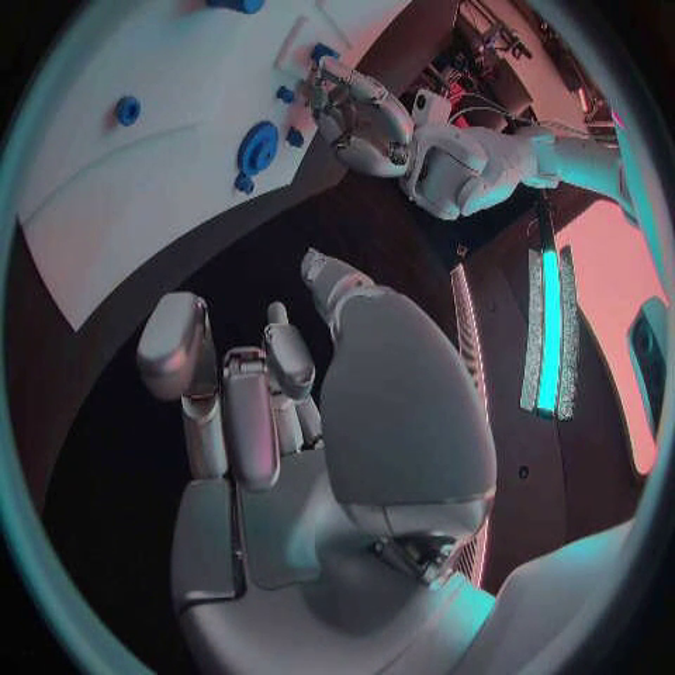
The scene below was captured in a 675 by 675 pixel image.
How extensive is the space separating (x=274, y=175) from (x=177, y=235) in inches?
7.32

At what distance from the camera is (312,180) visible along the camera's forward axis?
17.61 inches

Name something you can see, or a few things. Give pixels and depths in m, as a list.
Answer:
- gear [258,145]: 0.167 m

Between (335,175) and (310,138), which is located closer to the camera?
(310,138)

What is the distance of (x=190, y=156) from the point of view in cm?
11.1

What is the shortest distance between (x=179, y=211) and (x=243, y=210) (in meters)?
0.148

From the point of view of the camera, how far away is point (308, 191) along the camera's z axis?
48.3cm

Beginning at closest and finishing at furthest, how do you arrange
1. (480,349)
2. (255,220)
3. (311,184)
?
(255,220) < (311,184) < (480,349)

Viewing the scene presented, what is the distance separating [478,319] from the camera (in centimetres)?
174.3

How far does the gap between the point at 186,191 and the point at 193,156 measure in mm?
33

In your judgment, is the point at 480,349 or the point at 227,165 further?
the point at 480,349

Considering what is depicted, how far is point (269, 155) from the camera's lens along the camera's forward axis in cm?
19.0

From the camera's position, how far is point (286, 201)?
0.404 metres

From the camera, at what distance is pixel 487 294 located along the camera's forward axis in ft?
5.901

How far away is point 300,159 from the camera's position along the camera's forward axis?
0.987 feet

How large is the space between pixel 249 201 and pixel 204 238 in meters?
0.094

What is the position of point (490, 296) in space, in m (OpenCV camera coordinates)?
(1.853, -0.392, 1.763)

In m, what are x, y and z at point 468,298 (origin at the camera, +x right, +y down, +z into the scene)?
(1.680, -0.383, 1.973)
